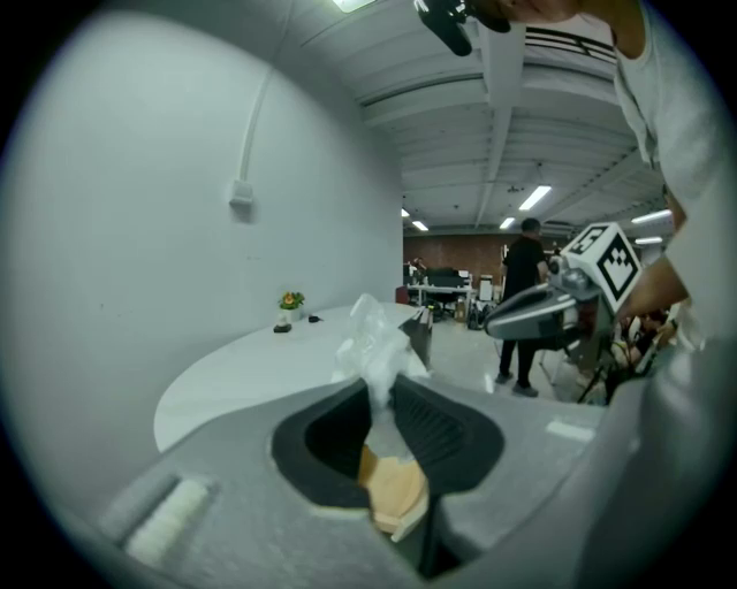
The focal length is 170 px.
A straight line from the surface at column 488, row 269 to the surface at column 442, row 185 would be 322 cm long.
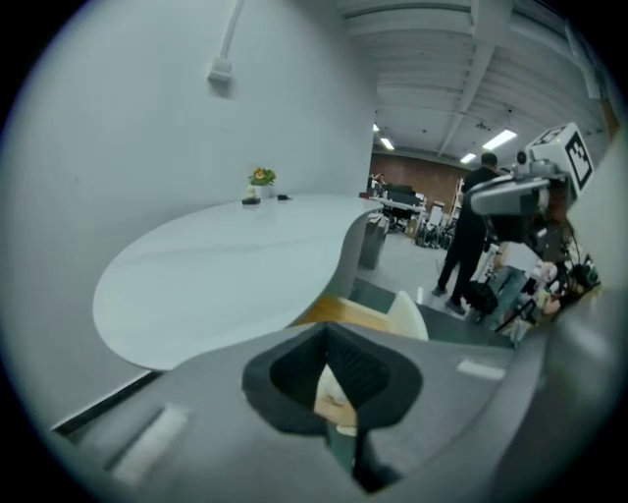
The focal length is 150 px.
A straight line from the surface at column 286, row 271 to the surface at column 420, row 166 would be 551 cm long.
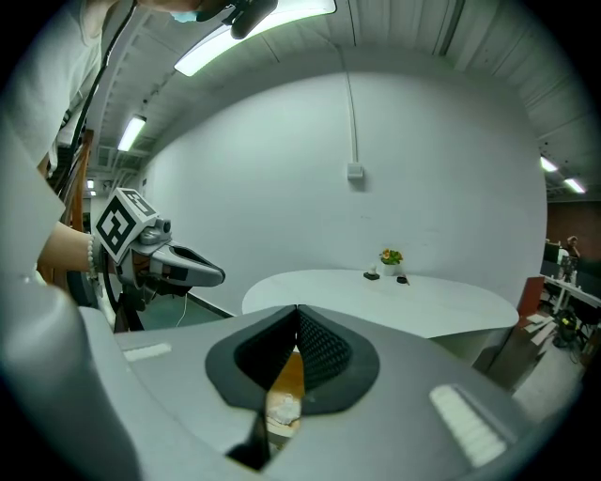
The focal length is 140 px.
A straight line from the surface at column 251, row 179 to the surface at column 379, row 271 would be 105 cm long.
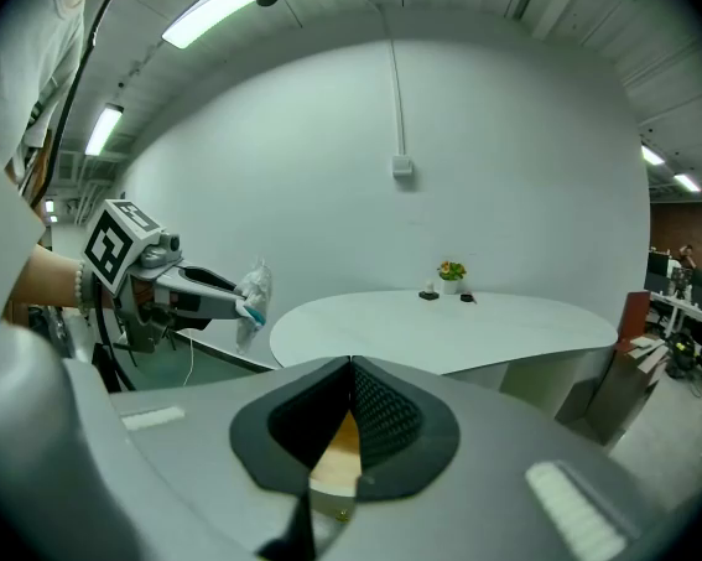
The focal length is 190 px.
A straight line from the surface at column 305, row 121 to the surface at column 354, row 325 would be 102 cm long.
